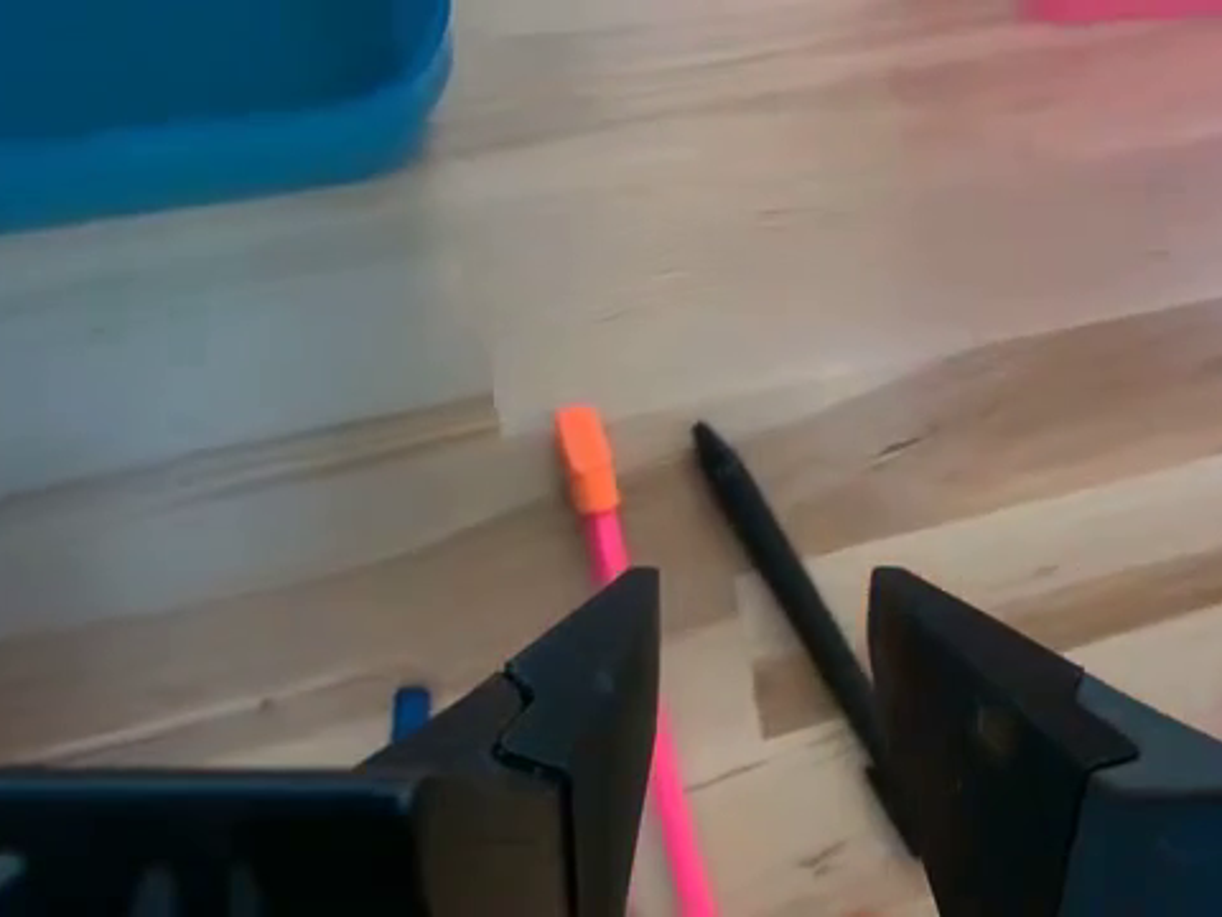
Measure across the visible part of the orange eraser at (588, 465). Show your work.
Real size ≈ 2.5 cm
Endpoints: (576, 407), (599, 511)
Size in the image = √((599 − 576)² + (511 − 407)²) = 107 px
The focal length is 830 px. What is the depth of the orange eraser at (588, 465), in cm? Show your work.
Distance from the camera = focal length × real size / size in the image = 830 × 2.5 / 107 = 19.4 cm
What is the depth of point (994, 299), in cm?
21.3
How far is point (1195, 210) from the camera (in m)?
0.224
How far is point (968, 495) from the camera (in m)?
0.218
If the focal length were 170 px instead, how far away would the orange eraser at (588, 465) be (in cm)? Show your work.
Distance from the camera = focal length × real size / size in the image = 170 × 2.5 / 107 = 4.0 cm
